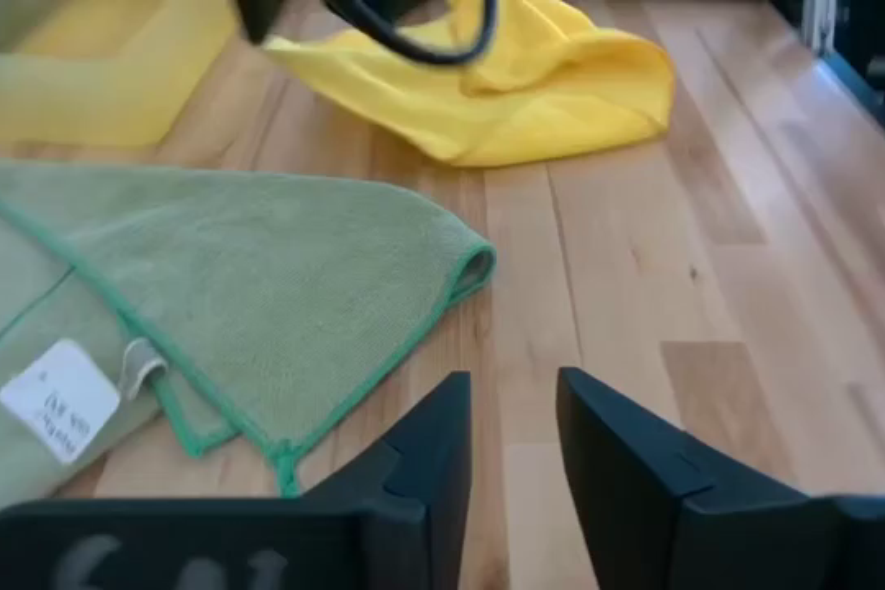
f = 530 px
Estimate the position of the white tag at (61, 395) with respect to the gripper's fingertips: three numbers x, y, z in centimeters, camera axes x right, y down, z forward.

(-18.5, 2.2, 11.9)

